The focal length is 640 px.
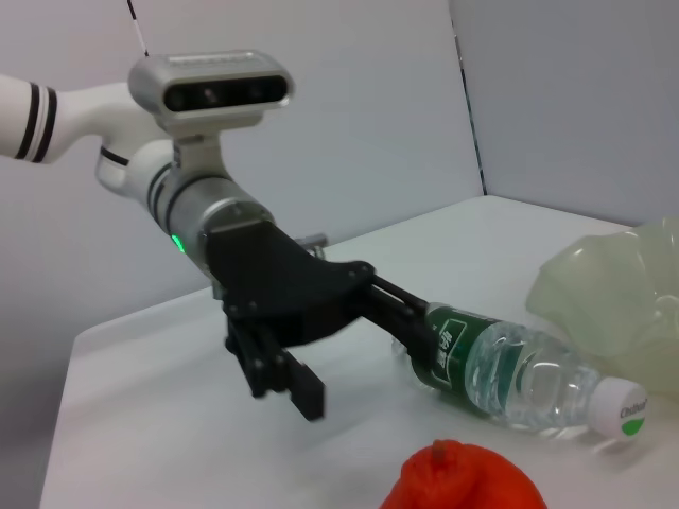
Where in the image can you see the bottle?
[510,372]

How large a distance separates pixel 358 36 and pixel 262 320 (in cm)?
62.7

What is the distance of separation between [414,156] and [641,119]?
0.35 m

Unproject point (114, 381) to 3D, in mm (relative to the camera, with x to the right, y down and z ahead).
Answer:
(-237, 128, 660)

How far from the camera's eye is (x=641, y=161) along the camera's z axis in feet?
2.17

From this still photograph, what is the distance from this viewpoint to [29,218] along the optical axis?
79.3 centimetres

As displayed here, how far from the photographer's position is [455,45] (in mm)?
910

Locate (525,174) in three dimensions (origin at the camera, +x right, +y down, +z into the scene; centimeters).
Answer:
(23.8, -10.8, 85.8)

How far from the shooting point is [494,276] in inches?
26.31

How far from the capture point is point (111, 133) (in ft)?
1.60

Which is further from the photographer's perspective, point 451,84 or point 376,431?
point 451,84

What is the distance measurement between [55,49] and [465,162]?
562mm

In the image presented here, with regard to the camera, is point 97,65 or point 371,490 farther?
point 97,65

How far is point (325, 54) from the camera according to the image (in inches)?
33.68

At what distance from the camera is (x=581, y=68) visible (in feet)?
2.28

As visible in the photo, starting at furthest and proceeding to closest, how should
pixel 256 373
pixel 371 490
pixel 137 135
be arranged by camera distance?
pixel 137 135
pixel 371 490
pixel 256 373

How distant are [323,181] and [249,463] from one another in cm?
51.1

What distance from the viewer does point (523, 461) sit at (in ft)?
1.27
